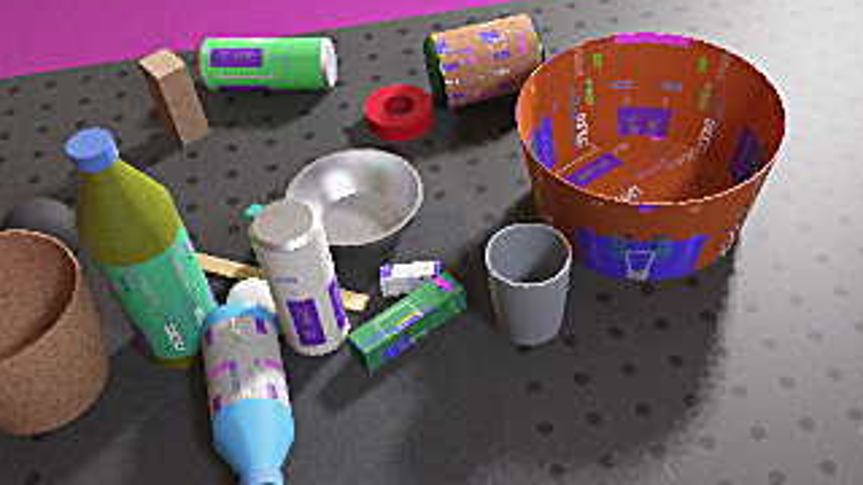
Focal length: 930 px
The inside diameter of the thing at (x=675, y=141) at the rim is 22.2 cm.
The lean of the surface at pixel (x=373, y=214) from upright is 90°.
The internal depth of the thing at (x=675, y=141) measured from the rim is 10.5 cm.
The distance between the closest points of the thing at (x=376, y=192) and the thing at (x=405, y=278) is 2.0 cm.
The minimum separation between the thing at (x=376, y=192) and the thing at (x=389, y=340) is 6.0 cm.
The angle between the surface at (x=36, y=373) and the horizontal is 84°.
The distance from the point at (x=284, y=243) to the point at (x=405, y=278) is 14.8 cm.
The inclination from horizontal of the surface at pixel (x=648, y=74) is 81°.
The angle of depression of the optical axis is 46°.
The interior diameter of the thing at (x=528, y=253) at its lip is 6.3 cm.
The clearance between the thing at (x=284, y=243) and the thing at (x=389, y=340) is 1.3 cm.
